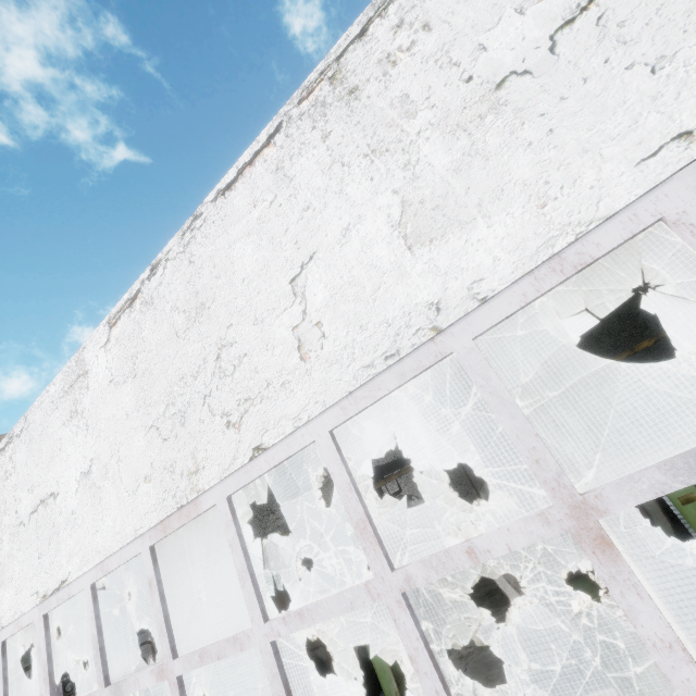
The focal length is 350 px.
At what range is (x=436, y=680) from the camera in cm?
213

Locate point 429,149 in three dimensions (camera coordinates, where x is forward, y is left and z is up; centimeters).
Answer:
(256, -60, 146)

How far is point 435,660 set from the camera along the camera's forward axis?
220 centimetres

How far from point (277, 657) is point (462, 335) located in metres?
2.90

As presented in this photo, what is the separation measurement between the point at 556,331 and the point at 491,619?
11.8 metres

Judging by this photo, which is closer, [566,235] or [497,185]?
[566,235]

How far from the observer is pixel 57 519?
185 inches

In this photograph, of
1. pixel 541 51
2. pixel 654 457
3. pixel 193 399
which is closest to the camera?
pixel 541 51

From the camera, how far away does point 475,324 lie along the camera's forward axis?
2.27 m

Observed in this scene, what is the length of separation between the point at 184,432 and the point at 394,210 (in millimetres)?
2945

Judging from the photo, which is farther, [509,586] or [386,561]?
[509,586]

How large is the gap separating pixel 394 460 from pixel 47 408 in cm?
1767

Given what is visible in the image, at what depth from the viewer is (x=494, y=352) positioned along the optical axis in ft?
45.3

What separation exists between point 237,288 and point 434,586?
1528 cm

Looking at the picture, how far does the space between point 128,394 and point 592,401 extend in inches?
754

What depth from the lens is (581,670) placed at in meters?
6.42

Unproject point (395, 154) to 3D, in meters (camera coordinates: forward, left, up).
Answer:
(2.70, -0.37, 1.50)

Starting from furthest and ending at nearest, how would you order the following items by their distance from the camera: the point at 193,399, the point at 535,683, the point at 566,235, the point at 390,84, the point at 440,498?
the point at 440,498
the point at 535,683
the point at 193,399
the point at 390,84
the point at 566,235

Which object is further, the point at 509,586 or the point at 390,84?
the point at 509,586

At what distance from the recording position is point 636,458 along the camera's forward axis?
14430 mm

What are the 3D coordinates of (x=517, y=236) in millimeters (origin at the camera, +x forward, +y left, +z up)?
(2178, -1058, 698)

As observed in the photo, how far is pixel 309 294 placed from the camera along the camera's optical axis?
2.97 m

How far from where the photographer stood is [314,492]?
78.3 feet
